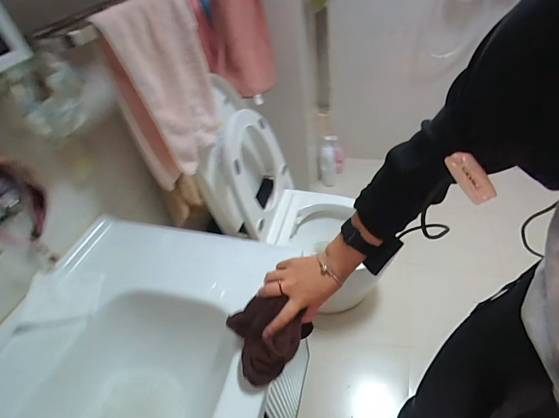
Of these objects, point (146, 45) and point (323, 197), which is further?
point (323, 197)

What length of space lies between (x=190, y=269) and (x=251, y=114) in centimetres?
52.7

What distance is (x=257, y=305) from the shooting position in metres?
0.509

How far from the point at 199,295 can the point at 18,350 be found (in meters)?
0.332

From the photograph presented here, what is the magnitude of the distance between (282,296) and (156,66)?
19.75 inches

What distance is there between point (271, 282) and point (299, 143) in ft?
4.204

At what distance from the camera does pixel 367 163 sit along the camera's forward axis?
2.028 m

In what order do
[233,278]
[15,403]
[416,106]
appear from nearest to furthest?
[15,403]
[233,278]
[416,106]

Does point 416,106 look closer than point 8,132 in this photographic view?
No

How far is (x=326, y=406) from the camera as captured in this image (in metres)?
1.125

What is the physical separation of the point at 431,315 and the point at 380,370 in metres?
0.280

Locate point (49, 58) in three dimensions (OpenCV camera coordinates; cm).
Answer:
(-37.4, -24.5, 52.4)

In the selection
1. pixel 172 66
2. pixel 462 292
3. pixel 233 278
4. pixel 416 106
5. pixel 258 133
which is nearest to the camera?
pixel 172 66

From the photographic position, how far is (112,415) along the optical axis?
21.96 inches

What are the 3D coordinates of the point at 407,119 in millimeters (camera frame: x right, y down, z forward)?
(757, -530, 1856)

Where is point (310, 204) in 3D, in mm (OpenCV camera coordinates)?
(126, -17, 1283)

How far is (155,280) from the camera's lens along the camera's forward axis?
731 millimetres

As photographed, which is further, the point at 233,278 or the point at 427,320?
the point at 427,320

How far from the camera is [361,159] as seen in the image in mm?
2014

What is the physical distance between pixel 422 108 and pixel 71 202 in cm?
177.7

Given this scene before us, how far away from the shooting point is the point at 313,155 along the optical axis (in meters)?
1.800

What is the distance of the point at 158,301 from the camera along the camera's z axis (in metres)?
0.623

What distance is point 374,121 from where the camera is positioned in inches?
72.41
